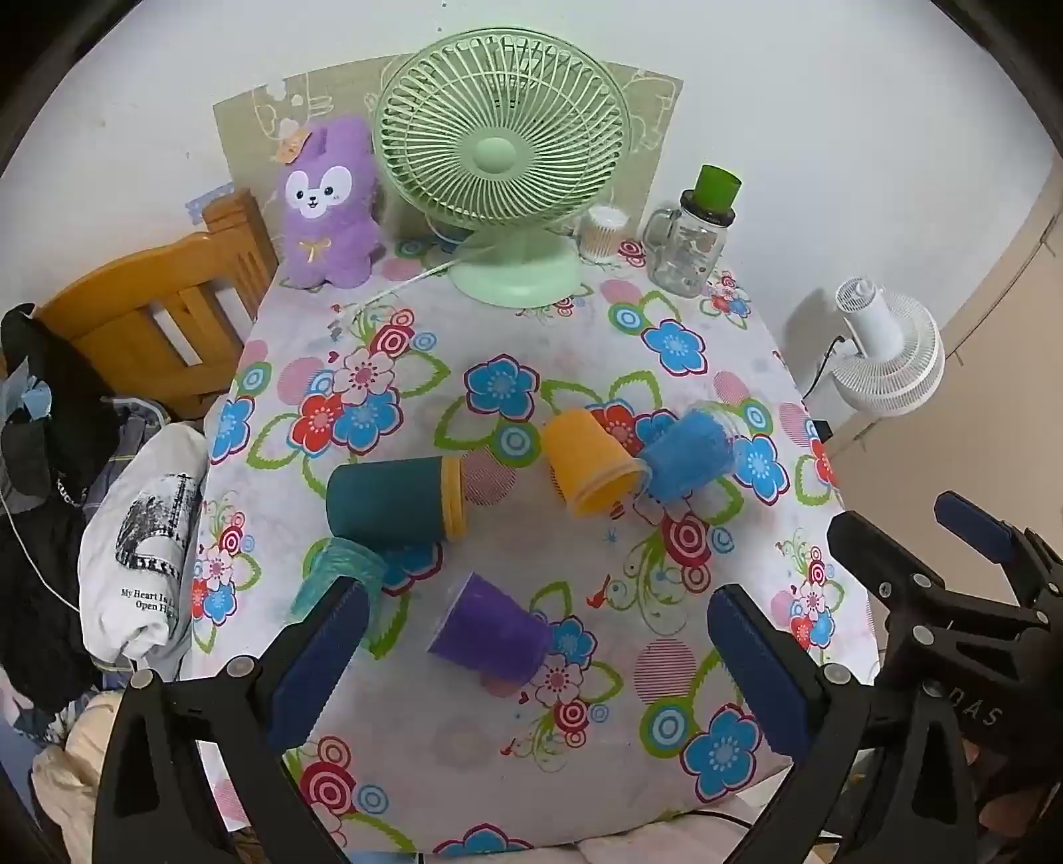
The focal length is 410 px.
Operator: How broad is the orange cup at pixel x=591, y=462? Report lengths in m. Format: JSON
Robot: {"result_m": 0.063}
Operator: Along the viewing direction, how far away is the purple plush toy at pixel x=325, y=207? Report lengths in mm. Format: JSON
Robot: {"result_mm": 363}
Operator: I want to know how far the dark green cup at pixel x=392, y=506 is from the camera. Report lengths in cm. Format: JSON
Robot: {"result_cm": 29.1}
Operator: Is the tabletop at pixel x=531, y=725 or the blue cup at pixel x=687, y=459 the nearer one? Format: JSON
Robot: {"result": "tabletop"}
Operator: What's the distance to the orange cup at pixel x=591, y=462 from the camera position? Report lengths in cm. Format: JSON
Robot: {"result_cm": 30.9}
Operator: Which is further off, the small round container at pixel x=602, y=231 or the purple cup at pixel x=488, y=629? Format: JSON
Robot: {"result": "small round container"}
